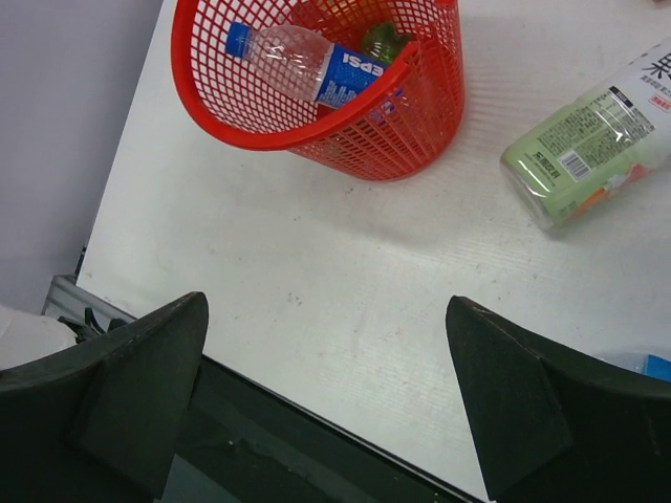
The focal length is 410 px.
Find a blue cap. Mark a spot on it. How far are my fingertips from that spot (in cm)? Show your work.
Where the fingertips would meet: at (325, 302), depth: about 14.9 cm
Blue cap: at (238, 34), depth: about 37.6 cm
Ahead = object depth - fingertip depth = 37.6 - 14.9 = 22.7 cm
Right of the fingertips: about -8.4 cm
Down from the fingertips: about -21.7 cm
Straight-line distance = sqrt(ahead^2 + right^2 + down^2) = sqrt(22.7^2 + (-8.4)^2 + (-21.7)^2) = 32.5 cm
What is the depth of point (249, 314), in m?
0.548
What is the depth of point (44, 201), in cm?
70.4
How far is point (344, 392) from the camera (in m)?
0.472
